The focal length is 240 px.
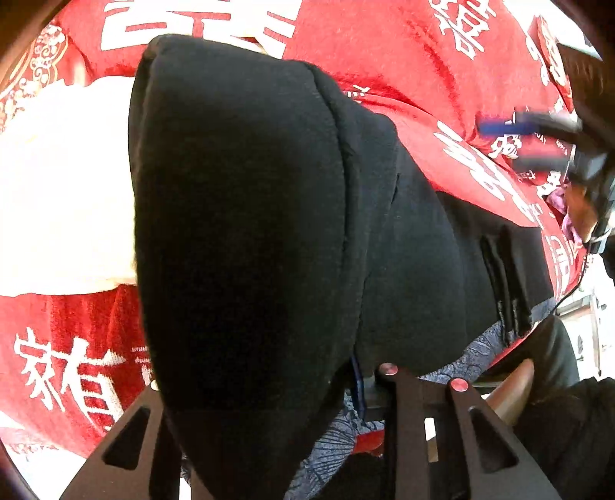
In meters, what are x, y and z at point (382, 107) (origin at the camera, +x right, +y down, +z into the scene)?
(0.150, -0.314, 0.398)

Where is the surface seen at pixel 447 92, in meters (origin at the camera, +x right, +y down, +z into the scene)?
(0.302, -0.368, 0.355)

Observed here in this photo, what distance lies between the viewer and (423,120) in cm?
41.2

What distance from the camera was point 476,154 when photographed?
18.56 inches

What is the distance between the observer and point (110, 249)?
124 mm

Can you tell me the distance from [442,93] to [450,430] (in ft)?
1.882

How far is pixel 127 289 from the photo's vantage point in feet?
0.399

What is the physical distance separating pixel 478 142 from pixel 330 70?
47.8 centimetres

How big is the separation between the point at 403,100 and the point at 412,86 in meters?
0.040

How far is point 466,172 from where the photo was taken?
0.355 m

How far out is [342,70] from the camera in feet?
1.034

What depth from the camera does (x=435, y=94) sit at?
363mm

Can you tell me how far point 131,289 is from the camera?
0.404 ft

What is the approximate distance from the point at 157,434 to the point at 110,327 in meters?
0.111

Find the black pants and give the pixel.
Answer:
(246, 215)

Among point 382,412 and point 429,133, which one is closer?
point 382,412

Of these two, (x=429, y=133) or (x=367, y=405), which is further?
(x=429, y=133)
